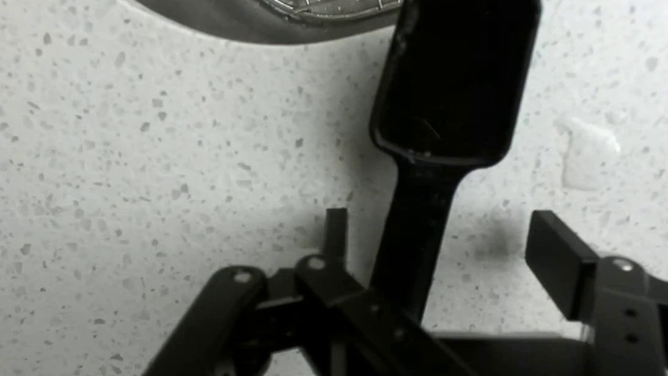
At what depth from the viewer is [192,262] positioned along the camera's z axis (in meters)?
0.175

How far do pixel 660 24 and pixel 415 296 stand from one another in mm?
126

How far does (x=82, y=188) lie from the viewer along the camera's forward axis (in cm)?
16.8

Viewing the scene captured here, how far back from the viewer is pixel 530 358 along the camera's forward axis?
0.088 m

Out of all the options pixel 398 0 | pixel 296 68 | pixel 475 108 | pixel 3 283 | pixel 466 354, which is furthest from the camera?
pixel 398 0

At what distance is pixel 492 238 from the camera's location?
0.170 m

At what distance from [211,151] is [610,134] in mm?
145

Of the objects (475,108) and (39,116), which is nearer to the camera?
(475,108)

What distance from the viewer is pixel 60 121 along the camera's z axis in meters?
0.162

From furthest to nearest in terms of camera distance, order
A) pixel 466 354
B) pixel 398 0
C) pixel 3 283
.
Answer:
pixel 398 0 → pixel 3 283 → pixel 466 354

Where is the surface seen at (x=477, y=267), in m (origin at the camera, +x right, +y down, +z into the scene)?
(0.056, 0.031, 0.174)

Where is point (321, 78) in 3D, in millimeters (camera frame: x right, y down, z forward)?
(-4, -38, 156)

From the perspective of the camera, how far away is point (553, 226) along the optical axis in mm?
143

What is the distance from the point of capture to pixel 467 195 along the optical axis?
0.544 ft

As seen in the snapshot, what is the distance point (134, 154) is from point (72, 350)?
0.288ft

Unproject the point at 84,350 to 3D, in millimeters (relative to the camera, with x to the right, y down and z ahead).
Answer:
(-101, 66, 187)

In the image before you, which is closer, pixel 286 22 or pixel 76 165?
pixel 76 165

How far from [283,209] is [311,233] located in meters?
0.014

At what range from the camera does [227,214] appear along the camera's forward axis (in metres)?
0.170

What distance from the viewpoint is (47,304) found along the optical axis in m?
0.182

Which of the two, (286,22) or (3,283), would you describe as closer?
(3,283)

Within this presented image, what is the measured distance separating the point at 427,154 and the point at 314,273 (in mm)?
52

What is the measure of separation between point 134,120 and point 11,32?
0.047 m
